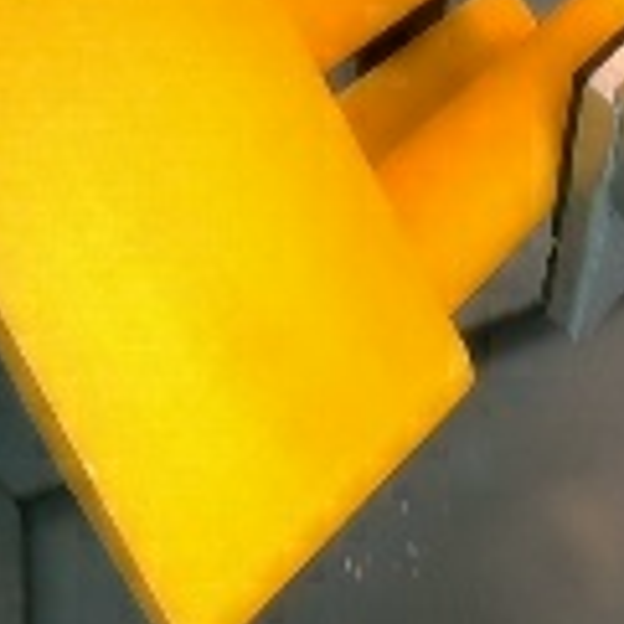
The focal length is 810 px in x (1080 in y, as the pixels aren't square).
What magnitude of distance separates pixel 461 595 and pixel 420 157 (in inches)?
7.09

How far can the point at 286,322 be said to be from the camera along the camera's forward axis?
99mm

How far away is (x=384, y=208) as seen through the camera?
0.344ft

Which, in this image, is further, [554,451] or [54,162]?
[554,451]

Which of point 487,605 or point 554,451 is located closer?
point 487,605

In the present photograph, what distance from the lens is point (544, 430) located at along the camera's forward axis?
0.294 metres

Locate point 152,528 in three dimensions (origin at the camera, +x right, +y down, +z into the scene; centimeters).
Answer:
(-1.7, 1.8, 9.2)

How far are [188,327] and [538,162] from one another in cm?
5.8

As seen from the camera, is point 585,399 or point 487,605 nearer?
point 487,605

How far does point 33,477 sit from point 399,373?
23.2 centimetres

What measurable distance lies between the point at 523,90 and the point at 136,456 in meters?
0.071

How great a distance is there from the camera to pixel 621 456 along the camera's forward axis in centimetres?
28.4

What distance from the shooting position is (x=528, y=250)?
0.306 m

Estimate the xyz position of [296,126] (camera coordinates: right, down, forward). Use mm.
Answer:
(-2, -18, 105)

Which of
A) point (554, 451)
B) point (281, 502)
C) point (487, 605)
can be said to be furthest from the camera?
point (554, 451)

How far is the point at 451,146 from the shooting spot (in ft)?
0.390

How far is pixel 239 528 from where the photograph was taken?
0.306 ft

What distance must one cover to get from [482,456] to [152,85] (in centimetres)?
21.7

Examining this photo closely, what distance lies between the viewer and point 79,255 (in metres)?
0.096

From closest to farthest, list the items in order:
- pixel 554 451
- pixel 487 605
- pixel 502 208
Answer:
pixel 502 208, pixel 487 605, pixel 554 451

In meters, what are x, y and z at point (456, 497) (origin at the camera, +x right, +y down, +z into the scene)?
(0.052, 0.050, 0.287)

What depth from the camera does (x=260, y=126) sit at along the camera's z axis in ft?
0.340

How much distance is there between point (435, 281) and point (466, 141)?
0.056 feet
